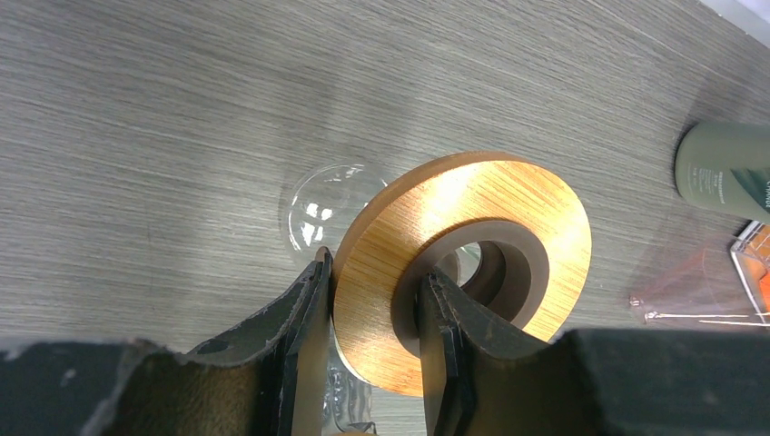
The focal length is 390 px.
To be in line with the round wooden collar at pixel <482, 197>, the fingertips should slide 3.4 cm to the right.
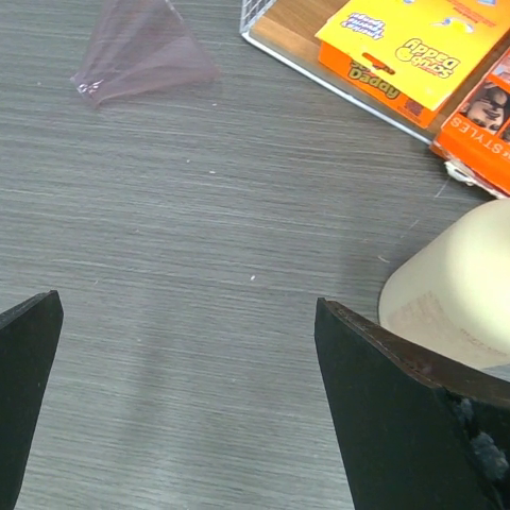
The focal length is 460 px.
To be in line with the cream bottle at pixel <505, 296>, the fingertips should slide 14.2 cm to the right.
